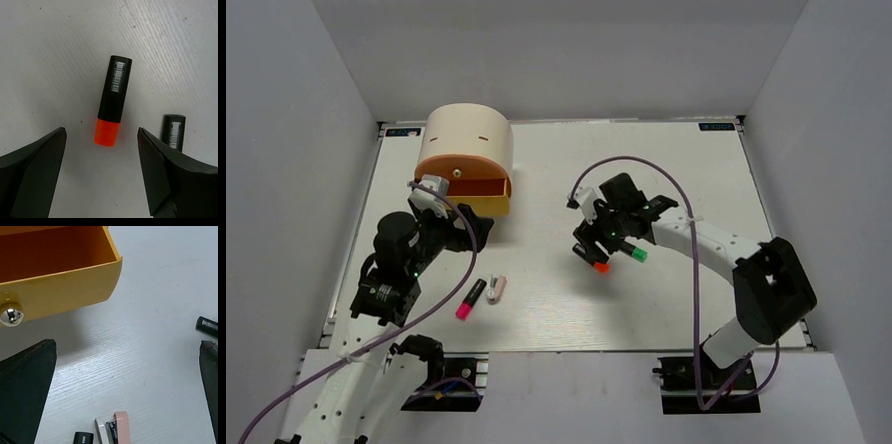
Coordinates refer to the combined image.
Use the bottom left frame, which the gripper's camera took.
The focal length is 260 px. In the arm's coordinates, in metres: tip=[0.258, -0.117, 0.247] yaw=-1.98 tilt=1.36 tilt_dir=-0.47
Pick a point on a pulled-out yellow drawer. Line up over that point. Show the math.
Pulled-out yellow drawer: pixel (27, 297)
Spot straight below the gripper: (84, 405)
Offset right in the picture ≈ -0.074 m
Offset up in the picture ≈ 0.073 m
Picture right, in the arm's axes = (cos(yaw), sin(yaw)) = (cos(-1.98), sin(-1.98)) = (-0.398, -0.917)
Picture up, in the arm's axes = (-sin(yaw), cos(yaw)) = (0.917, -0.398)
Move = offset right × picture right + offset up × picture up = -0.074 × (-0.398, -0.917) + 0.073 × (0.917, -0.398) = (0.096, 0.039) m
New position = tip + move = (0.258, -0.117) + (0.096, 0.039) = (0.354, -0.078) m
Length of the move = √(0.096² + 0.039²) = 0.104 m
Lined up already (within 0.02 m)? 0.104 ≥ 0.02, so no
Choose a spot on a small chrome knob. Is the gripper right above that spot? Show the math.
Small chrome knob: pixel (11, 314)
Spot straight below the gripper: (84, 405)
Offset right in the picture ≈ -0.085 m
Offset up in the picture ≈ 0.056 m
Picture right, in the arm's axes = (cos(yaw), sin(yaw)) = (cos(-1.98), sin(-1.98)) = (-0.398, -0.917)
Picture up, in the arm's axes = (-sin(yaw), cos(yaw)) = (0.917, -0.398)
Move = offset right × picture right + offset up × picture up = -0.085 × (-0.398, -0.917) + 0.056 × (0.917, -0.398) = (0.085, 0.056) m
New position = tip + move = (0.258, -0.117) + (0.085, 0.056) = (0.343, -0.061) m
Length of the move = √(0.085² + 0.056²) = 0.102 m
Lined up (within 0.02 m)? 0.102 ≥ 0.02, so no
